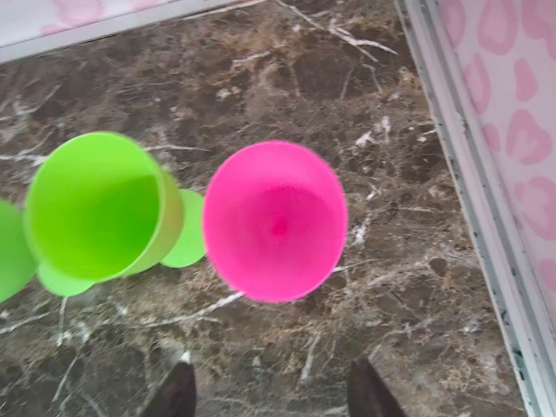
[request] Let me check the distance from the surface at x=415, y=407 to the surface at x=384, y=252.
[reply] The surface at x=415, y=407 and the surface at x=384, y=252 sit about 5.1 inches from each other.
[request] How much distance lies between the surface at x=353, y=363 and the surface at x=368, y=274, point to point?
[reply] The surface at x=353, y=363 and the surface at x=368, y=274 are 3.0 inches apart.
[request] Find the depth of the surface at x=157, y=326.
[reply] The range from the camera to the surface at x=157, y=326 is 14.3 inches.
